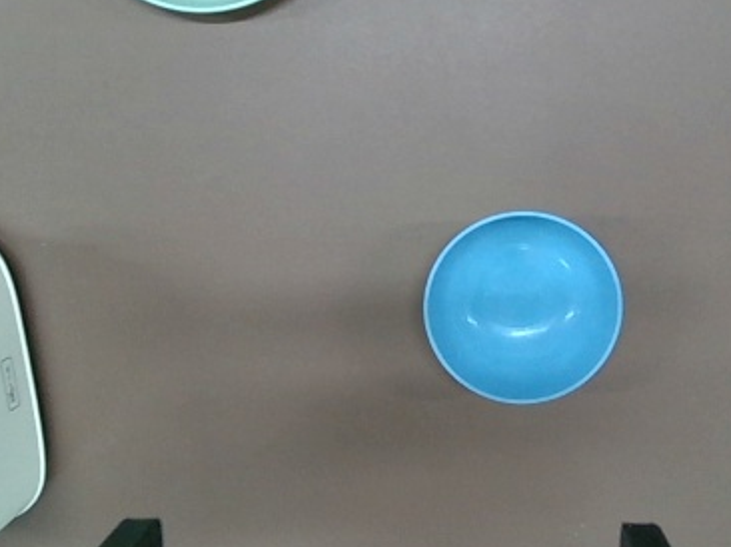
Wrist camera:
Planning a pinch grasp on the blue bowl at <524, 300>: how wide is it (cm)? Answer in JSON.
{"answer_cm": 13.6}
